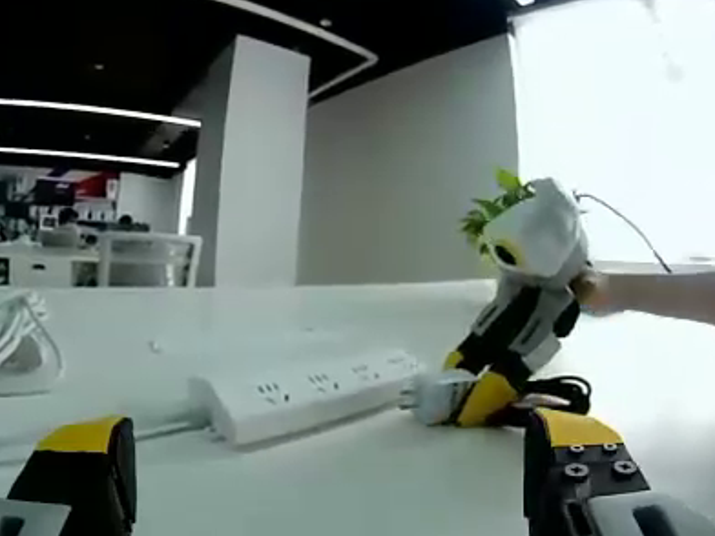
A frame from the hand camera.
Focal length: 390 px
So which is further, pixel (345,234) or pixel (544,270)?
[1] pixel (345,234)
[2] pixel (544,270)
[1] pixel (345,234)
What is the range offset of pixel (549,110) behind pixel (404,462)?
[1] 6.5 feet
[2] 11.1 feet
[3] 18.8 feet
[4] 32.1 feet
[1] 6.5 feet
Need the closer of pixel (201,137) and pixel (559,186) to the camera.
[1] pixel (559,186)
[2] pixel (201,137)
[1] pixel (559,186)
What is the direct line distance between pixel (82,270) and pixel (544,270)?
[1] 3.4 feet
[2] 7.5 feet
[2] 7.5 feet
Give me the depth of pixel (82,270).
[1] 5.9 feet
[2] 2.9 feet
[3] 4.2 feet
[1] 5.9 feet
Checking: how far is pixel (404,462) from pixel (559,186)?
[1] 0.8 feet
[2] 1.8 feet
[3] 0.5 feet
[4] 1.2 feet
[1] 0.8 feet
